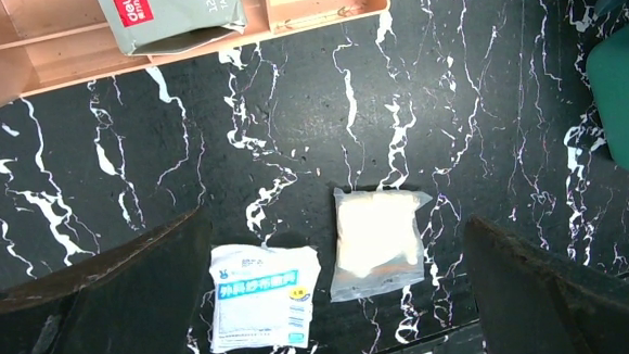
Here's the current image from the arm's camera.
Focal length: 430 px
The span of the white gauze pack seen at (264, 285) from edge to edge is 3.4 in.
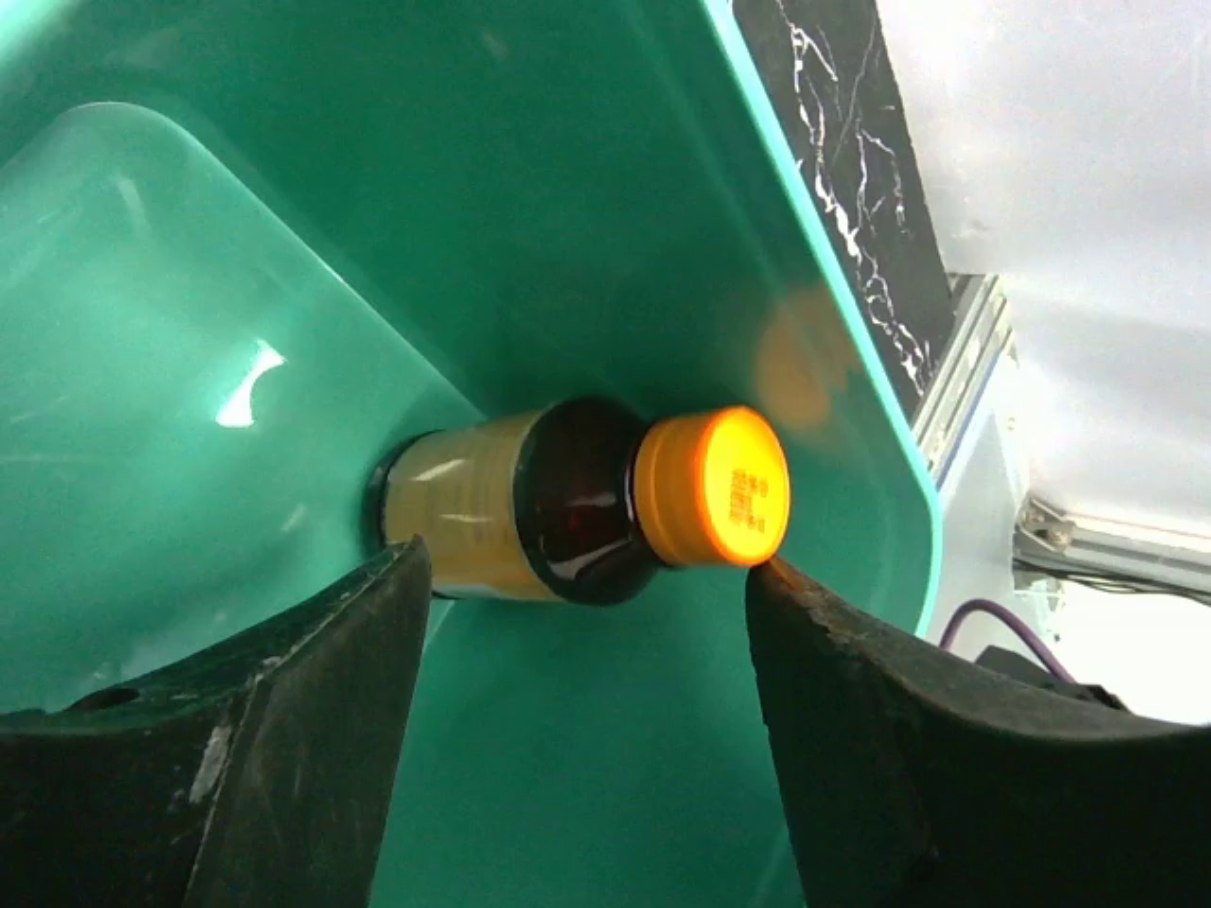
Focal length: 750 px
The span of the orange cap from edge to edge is 1.2 in.
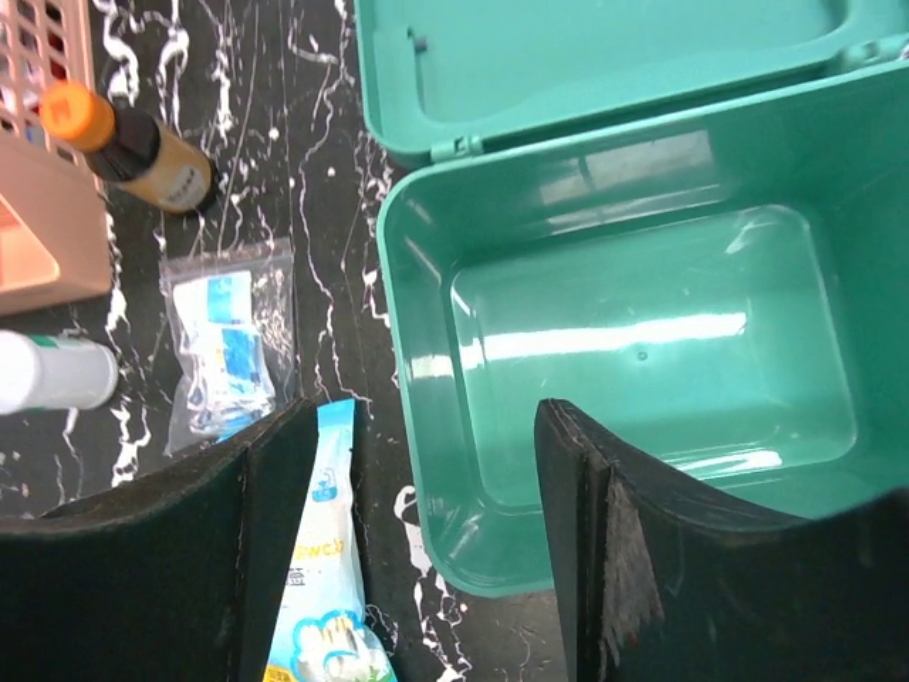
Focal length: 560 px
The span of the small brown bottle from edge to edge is 1.7 in.
